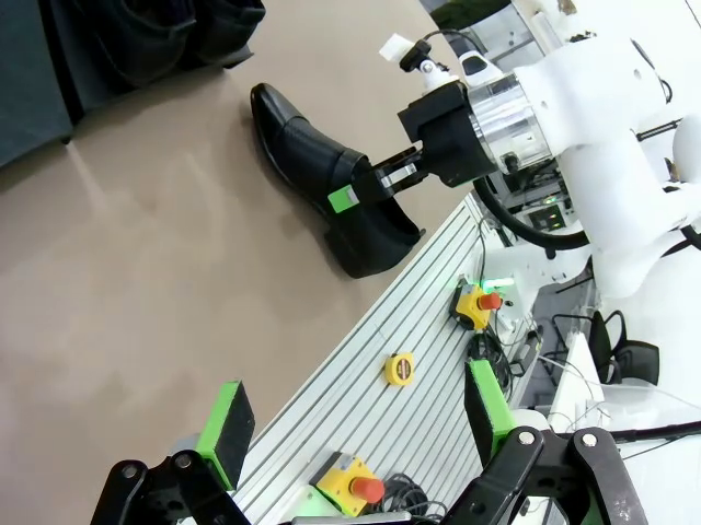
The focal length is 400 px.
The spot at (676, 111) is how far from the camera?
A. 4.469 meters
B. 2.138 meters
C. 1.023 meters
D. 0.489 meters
B
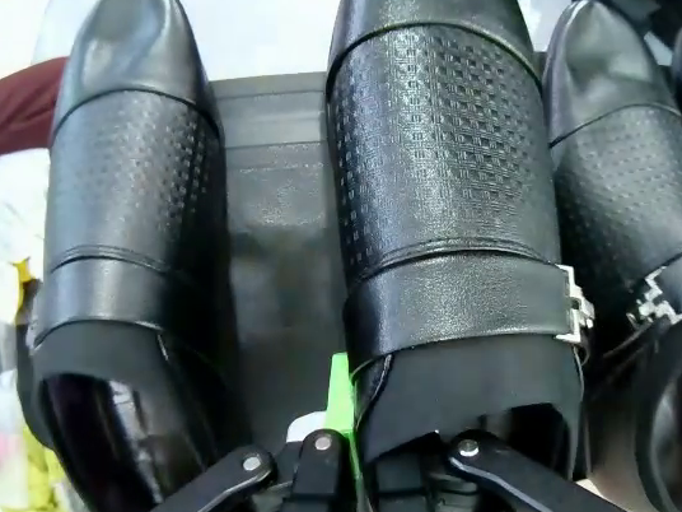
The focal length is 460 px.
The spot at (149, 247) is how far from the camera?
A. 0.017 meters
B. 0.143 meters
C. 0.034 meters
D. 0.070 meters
B
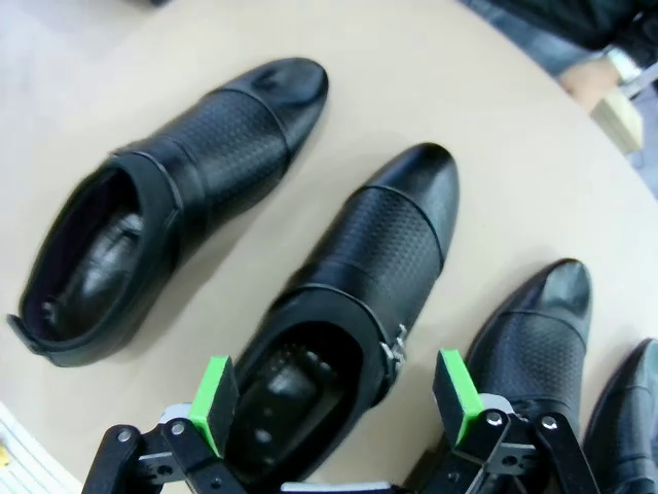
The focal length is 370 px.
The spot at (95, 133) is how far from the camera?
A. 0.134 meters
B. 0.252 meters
B
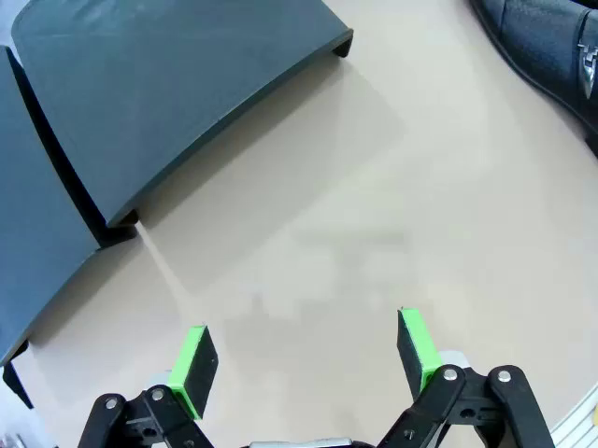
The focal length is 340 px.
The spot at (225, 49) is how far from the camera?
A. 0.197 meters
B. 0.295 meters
A
